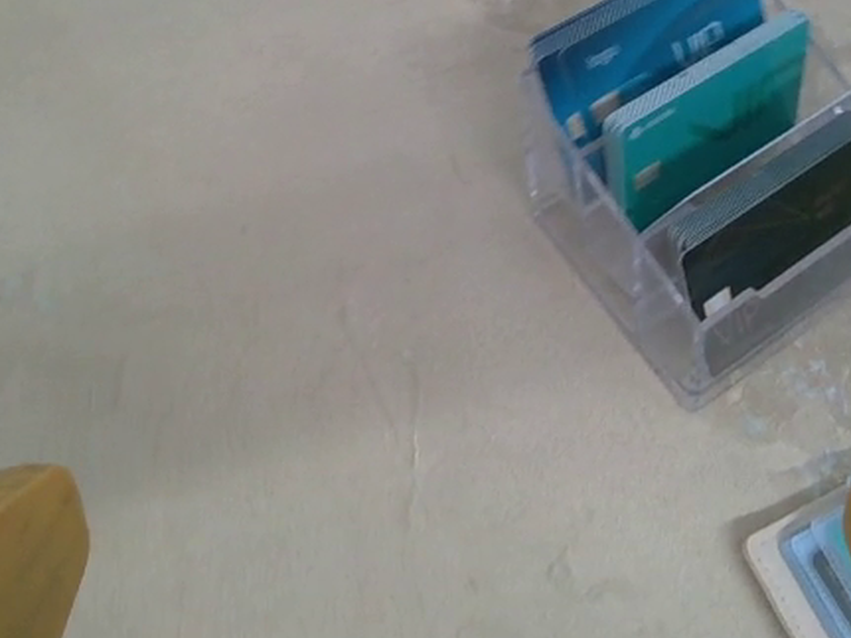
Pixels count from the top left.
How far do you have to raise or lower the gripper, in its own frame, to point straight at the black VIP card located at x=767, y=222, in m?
0.042 down

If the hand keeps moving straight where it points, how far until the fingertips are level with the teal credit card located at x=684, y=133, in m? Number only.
0.176

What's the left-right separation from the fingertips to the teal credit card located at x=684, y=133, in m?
0.077 to the right

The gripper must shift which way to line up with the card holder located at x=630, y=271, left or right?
right

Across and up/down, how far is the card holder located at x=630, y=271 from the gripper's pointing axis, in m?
0.059 to the right and 0.061 down

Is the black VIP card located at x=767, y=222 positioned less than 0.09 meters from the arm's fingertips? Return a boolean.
false

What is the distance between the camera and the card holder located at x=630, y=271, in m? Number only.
0.259

